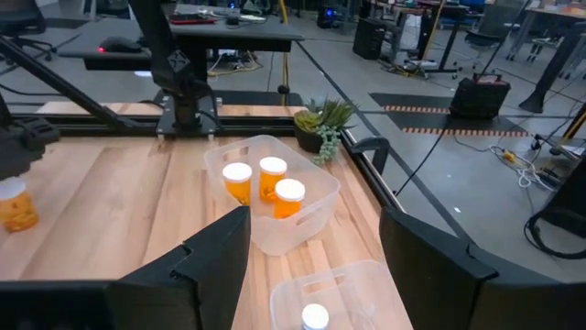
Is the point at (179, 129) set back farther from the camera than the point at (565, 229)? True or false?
false
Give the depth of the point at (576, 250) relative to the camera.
It's about 167.4 cm away.
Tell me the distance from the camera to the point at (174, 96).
Roughly 63.3 cm.
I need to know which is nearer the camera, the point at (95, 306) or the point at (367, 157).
That's the point at (95, 306).
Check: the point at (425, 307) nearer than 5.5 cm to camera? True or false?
false
